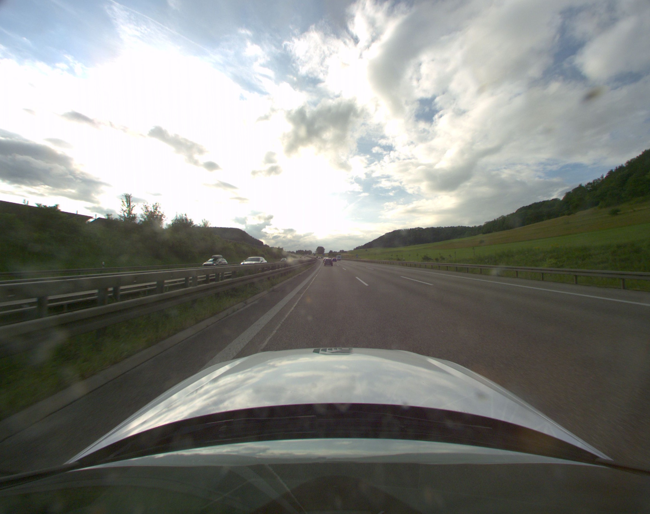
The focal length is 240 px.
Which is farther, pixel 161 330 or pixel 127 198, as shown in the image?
pixel 127 198

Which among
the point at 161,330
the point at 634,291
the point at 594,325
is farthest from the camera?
the point at 634,291

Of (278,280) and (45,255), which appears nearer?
(278,280)

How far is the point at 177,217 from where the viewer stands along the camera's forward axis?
169ft

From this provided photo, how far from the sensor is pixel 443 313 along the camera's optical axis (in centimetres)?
644

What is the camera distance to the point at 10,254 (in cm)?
2061

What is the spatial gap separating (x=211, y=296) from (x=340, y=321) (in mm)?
4162

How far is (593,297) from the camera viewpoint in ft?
27.6

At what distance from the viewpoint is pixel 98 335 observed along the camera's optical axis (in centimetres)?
393

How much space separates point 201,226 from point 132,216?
2558 cm

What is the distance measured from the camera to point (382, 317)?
609cm

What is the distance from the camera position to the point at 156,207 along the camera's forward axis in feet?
146

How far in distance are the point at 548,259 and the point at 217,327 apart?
76.8 feet

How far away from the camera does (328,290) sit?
450 inches

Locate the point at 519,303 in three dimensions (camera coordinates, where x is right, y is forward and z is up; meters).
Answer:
(5.98, 7.66, -1.48)

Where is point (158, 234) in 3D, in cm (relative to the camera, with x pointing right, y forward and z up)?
(-2648, 3763, 323)

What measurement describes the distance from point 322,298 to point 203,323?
4.39 metres

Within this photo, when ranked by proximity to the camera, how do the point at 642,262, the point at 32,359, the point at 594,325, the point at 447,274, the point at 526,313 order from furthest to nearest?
the point at 447,274, the point at 642,262, the point at 526,313, the point at 594,325, the point at 32,359

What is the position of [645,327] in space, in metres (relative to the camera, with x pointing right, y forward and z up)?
(6.34, 4.88, -1.43)

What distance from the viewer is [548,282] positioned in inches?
508

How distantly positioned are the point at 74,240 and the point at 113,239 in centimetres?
554

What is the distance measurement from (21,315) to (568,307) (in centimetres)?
1215

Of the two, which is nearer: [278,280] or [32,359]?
[32,359]
